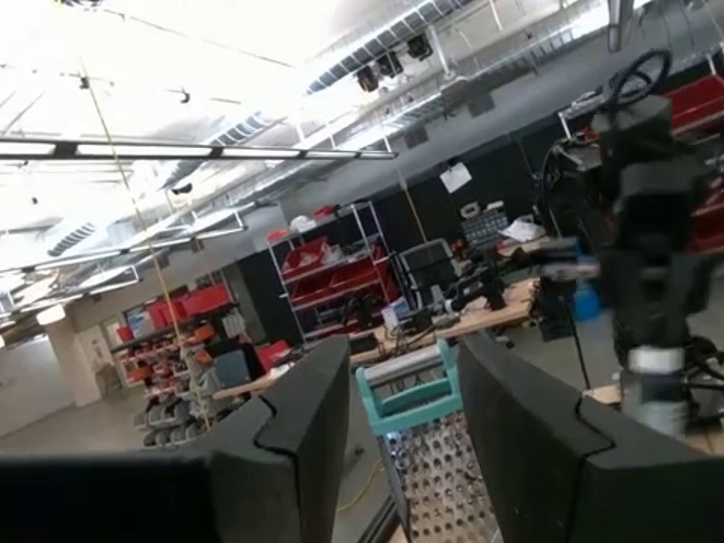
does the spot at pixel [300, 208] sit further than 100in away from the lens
Yes

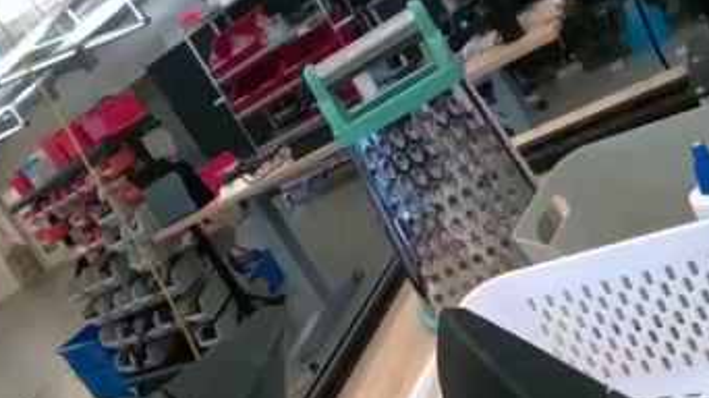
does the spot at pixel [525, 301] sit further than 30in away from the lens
No

